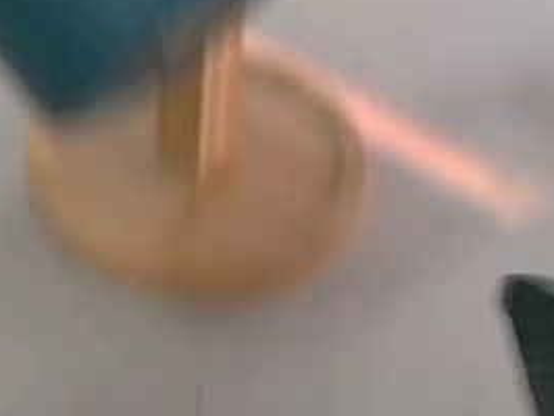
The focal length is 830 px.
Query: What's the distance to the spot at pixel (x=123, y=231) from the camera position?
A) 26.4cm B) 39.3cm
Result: A
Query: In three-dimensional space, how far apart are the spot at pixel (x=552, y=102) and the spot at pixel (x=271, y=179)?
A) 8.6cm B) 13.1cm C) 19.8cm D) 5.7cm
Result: B
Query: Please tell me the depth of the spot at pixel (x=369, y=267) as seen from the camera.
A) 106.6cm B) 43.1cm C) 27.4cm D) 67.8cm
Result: C
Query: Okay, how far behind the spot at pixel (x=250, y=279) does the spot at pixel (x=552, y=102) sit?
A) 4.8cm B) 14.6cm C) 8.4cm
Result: C
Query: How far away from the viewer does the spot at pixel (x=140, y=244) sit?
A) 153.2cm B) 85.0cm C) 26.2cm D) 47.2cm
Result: C
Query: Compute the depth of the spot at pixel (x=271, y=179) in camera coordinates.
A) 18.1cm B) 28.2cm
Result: B
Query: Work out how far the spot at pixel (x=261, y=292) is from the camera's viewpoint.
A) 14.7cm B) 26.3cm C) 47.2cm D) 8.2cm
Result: B
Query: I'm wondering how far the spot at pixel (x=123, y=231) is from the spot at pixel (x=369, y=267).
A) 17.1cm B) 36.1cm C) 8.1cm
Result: C
